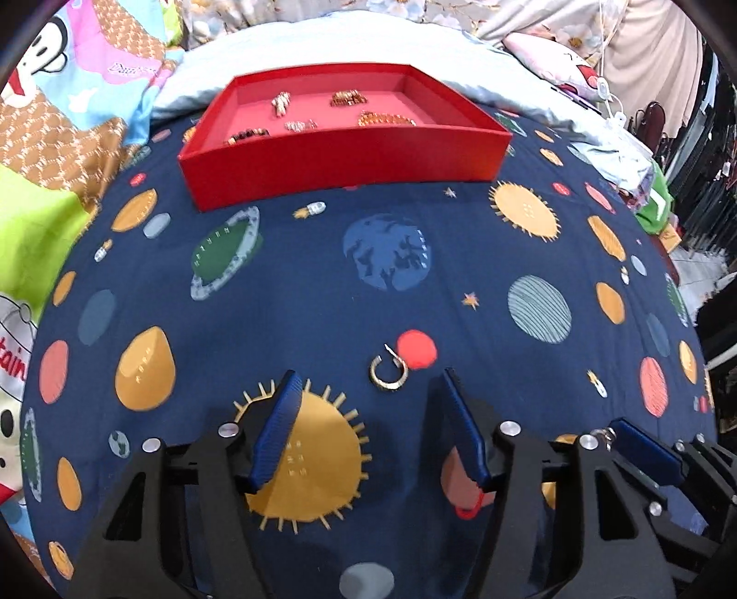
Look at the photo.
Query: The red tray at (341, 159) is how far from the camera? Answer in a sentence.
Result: That's 17 cm.
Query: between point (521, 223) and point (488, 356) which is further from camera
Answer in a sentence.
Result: Point (521, 223) sits farther back.
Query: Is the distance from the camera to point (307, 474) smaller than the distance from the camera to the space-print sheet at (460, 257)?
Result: Yes
